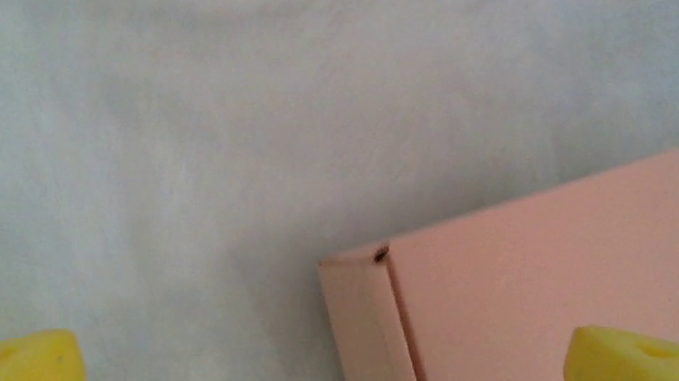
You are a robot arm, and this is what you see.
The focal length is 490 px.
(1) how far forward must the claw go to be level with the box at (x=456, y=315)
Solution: About 0.034 meters
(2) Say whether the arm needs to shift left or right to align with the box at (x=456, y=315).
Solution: Right
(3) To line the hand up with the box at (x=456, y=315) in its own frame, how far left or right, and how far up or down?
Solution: 0.037 meters right; 0.021 meters down
